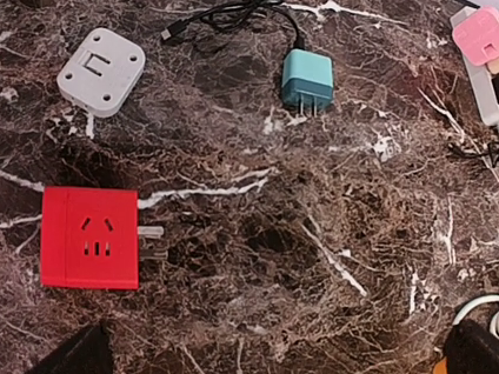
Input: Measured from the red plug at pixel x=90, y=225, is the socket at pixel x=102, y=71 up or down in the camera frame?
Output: up
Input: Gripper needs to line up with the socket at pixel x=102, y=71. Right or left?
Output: left
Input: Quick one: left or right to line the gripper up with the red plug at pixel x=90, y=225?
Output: left
